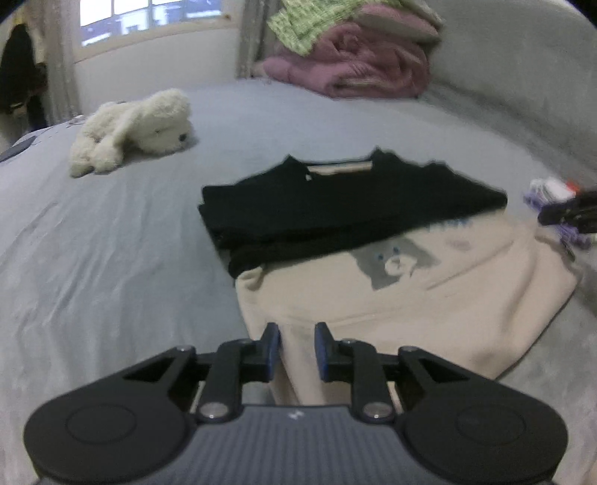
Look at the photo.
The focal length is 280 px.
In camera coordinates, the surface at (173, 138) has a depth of 43.1 cm.
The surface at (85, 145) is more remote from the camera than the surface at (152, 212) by 9.9 cm.
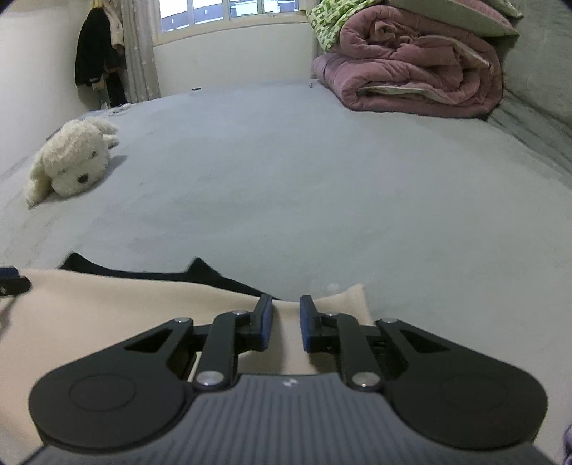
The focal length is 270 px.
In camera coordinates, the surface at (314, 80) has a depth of 105.2 cm.
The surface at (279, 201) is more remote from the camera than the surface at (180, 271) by 7.2 cm.
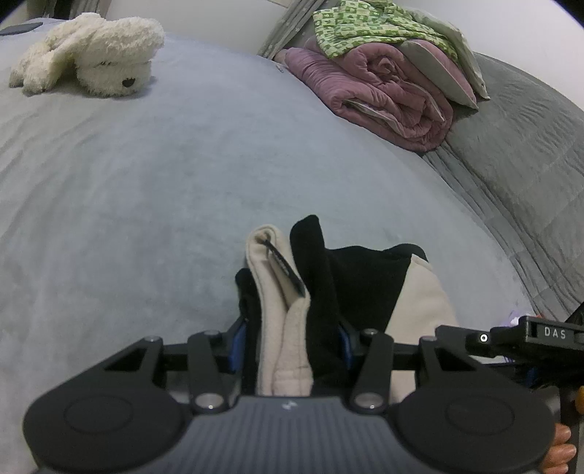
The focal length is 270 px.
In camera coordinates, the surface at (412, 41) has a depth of 58.1 cm.
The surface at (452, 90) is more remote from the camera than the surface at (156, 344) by 62.6 cm.
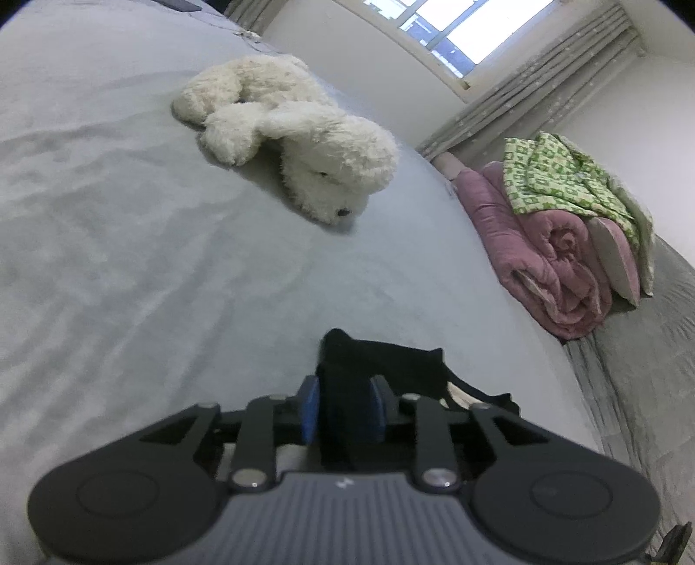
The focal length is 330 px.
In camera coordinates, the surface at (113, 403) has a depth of 11.9 cm.
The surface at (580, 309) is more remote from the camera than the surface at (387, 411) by 76.9 cm.
